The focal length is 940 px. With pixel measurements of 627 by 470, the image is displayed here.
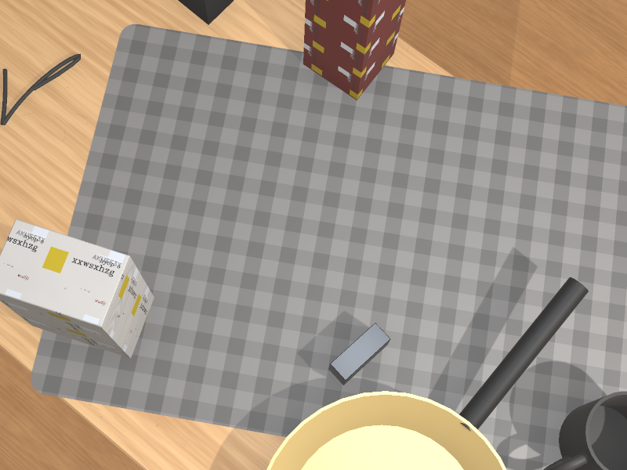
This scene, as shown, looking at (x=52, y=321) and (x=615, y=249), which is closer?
(x=52, y=321)

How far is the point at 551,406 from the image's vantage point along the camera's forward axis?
0.917 meters

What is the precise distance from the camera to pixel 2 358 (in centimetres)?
158.5

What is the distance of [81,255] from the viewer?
79.0 centimetres

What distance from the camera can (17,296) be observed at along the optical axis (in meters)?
0.778

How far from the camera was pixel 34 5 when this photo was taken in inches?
40.60

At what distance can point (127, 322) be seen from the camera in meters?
0.858

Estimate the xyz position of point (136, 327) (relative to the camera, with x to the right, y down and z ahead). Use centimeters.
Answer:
(-17.0, 8.8, 90.2)

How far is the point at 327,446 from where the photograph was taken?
35.28 inches

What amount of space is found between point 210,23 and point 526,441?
550 millimetres

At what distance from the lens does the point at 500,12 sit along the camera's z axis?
1.805m

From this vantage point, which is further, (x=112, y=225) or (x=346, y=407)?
(x=112, y=225)

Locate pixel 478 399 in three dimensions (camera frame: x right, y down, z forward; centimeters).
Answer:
(15.3, 15.2, 87.1)

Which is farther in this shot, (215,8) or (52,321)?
(215,8)

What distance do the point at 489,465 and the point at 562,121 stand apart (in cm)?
37.7

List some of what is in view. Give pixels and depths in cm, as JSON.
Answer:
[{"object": "box", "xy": [74, 288], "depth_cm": 78.1}, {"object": "block", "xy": [359, 353], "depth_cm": 89.4}]

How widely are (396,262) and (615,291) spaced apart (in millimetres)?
224

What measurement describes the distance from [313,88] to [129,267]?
319 mm
